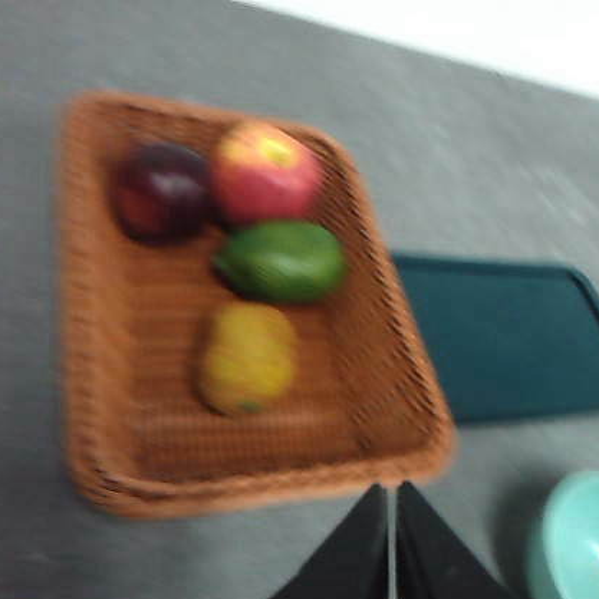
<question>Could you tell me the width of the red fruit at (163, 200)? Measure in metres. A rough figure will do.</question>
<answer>0.06 metres</answer>
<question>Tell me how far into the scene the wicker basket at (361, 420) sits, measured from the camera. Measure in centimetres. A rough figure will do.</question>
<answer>41 centimetres</answer>
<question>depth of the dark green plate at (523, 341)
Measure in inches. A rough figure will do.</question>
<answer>21 inches</answer>
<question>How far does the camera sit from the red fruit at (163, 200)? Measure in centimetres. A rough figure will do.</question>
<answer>39 centimetres</answer>
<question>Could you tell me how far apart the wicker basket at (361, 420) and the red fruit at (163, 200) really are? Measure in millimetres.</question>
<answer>180 millimetres</answer>
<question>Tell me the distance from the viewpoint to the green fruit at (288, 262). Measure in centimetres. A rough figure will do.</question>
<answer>41 centimetres</answer>
